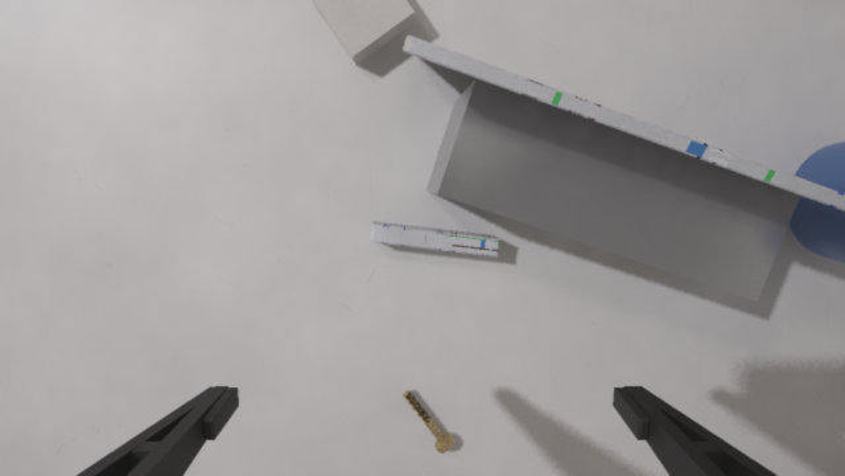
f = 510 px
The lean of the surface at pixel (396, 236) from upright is 90 degrees.
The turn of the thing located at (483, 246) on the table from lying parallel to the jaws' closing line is 7 degrees.
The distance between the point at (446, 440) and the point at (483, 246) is 0.094 m.
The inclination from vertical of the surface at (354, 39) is 90 degrees.
